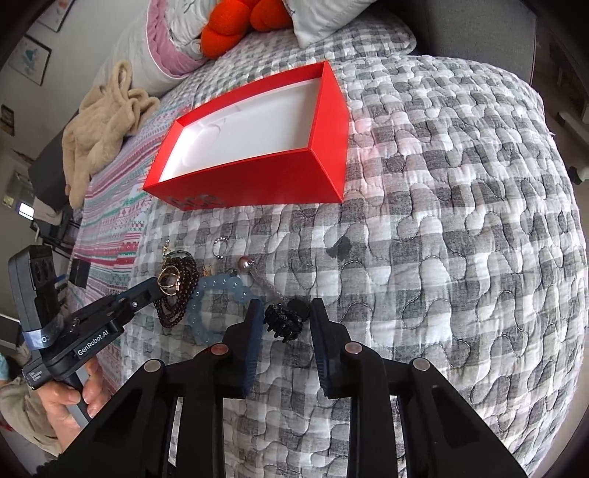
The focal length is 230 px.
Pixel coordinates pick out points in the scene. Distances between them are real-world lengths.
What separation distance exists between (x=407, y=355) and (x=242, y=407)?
0.118m

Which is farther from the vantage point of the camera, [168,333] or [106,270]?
[106,270]

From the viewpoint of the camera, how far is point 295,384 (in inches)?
4.82

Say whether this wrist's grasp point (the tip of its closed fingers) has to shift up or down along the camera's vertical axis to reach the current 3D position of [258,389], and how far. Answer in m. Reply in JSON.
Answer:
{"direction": "down", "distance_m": 0.060}

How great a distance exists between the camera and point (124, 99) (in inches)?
20.19

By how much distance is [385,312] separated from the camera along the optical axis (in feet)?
0.374

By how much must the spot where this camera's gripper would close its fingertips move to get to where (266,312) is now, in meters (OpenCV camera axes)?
(-0.014, 0.002, 0.002)

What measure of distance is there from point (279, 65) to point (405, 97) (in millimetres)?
243

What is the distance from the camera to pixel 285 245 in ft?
0.518

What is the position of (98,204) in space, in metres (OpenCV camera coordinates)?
(-0.781, -0.181, 0.678)

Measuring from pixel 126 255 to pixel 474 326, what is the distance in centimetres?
50.1

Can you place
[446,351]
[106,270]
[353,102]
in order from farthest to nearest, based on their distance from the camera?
[106,270]
[353,102]
[446,351]

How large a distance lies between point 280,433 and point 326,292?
103 mm

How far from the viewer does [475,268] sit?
96 mm

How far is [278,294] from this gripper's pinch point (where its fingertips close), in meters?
0.021

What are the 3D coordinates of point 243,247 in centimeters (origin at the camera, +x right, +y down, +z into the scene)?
(-3.5, -0.1, 17.7)

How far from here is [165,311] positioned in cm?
18.5

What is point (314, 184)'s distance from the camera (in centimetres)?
13.2

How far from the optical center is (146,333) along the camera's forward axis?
200 millimetres

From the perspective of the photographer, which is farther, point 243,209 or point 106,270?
point 106,270

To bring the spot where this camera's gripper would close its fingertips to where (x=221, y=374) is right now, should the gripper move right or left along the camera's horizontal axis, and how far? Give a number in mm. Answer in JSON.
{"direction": "left", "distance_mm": 25}

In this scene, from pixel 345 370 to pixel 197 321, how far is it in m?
0.143

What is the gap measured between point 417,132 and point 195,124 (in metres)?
0.214

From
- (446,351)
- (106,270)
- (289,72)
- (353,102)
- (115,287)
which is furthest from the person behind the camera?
(106,270)

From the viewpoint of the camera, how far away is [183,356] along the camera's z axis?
16.9 centimetres

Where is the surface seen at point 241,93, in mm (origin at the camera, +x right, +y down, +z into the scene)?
(-41, -137, 163)

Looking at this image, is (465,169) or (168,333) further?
(168,333)
